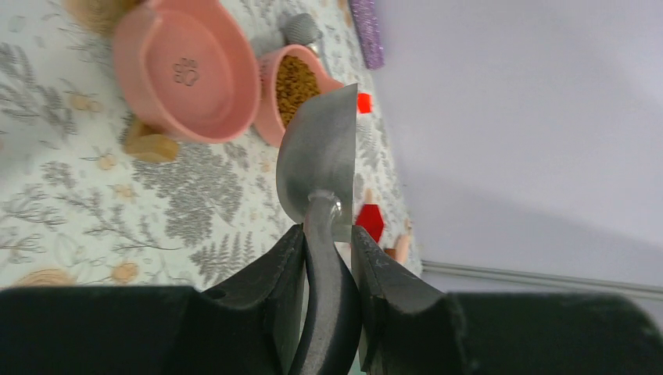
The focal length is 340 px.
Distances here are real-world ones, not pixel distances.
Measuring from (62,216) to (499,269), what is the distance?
110.6cm

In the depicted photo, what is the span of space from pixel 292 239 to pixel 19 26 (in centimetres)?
24.8

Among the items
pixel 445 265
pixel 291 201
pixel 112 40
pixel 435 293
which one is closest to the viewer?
pixel 435 293

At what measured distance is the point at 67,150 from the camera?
243 mm

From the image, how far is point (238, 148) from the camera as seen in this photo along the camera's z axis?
393mm

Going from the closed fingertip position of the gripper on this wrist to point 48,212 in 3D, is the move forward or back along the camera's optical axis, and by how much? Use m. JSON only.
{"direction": "forward", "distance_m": 0.084}

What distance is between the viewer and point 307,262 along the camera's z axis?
0.392ft

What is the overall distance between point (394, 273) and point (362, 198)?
61.4 centimetres

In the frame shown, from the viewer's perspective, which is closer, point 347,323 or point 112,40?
point 347,323

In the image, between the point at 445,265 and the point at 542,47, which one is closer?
the point at 542,47

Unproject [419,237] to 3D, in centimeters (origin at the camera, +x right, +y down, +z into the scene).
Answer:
(28.0, 15.2, 109.2)

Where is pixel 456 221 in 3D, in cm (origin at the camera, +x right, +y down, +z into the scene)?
(35.8, 8.9, 97.6)

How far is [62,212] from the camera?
24.1cm

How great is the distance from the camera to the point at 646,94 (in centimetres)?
58.1

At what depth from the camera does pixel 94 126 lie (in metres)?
0.258

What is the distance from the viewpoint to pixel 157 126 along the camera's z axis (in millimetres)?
270

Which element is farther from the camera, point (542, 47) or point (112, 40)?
point (542, 47)

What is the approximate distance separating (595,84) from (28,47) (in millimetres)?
780

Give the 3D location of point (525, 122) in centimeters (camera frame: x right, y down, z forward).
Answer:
(40.0, -14.4, 69.6)

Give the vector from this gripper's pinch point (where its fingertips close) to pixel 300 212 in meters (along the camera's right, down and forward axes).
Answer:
(-0.014, -0.008, 0.014)

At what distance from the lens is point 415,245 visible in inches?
42.19

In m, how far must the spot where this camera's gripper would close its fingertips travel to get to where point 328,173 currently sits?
0.027

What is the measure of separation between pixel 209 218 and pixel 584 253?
0.960 metres

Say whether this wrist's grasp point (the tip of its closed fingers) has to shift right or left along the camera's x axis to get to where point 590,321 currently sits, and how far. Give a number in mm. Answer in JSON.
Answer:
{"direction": "right", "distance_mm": 27}

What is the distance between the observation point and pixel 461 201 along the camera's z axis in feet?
3.004

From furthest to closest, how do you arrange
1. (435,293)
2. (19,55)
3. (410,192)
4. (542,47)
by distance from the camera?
(410,192) > (542,47) > (19,55) > (435,293)

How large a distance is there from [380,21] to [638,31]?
1.382ft
